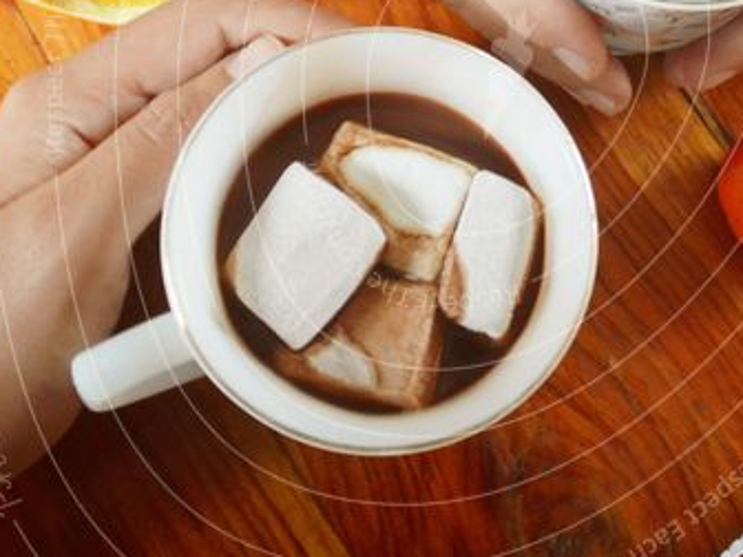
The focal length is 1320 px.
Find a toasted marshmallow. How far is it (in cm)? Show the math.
Position in the image: (304, 255)
Endpoints: (270, 328), (332, 186)
Apparent size = √((332 - 270)² + (328 - 186)²) = 155 px
Physical size ≈ 3.3 cm
Depth = focal length · physical size / apparent size = 1320 · 3.3 / 155 = 28.1 cm
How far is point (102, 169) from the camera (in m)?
0.308
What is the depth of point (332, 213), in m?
0.285
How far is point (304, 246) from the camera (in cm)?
28.3
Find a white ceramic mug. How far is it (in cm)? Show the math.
Position in the image: (222, 175)
Endpoints: (76, 383), (567, 131)
Apparent size = √((567 - 76)² + (383 - 131)²) = 552 px
Physical size ≈ 11.8 cm
Depth = focal length · physical size / apparent size = 1320 · 11.8 / 552 = 28.2 cm
